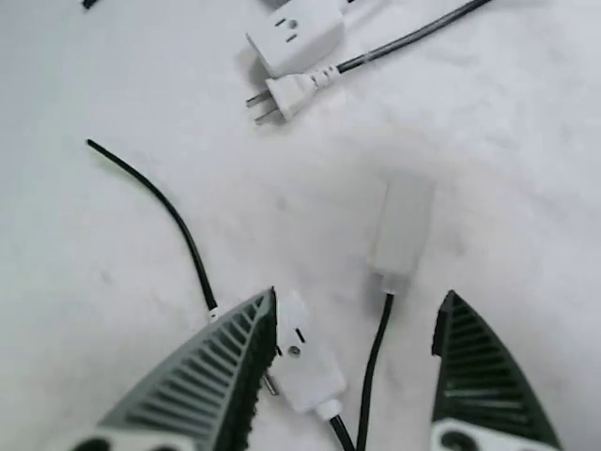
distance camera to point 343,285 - 19.2 centimetres
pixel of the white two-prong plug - 302,363
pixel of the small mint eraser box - not visible
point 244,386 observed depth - 9.4 centimetres
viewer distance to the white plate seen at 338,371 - can't see any white plate
